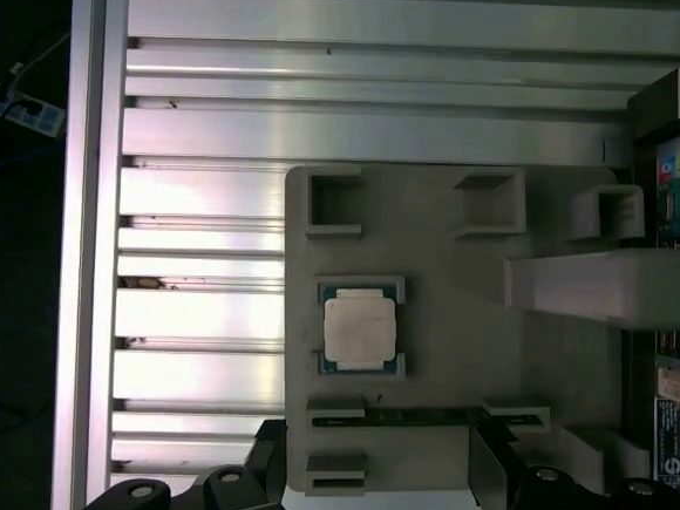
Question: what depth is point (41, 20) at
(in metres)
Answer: I'd estimate 1.155m.

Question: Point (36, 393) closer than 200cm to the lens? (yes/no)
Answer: yes

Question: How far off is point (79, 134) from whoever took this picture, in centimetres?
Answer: It's about 30.7cm away.

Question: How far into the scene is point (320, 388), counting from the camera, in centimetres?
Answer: Depth: 29.3cm.

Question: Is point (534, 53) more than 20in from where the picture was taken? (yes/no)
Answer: no

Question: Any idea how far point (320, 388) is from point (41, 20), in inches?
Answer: I'd say 51.5in.

